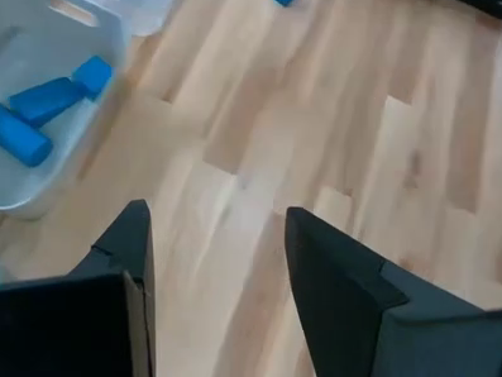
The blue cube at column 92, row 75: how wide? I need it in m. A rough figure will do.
I'd put it at 0.03 meters.
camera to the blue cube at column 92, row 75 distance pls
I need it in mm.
Roughly 387 millimeters.
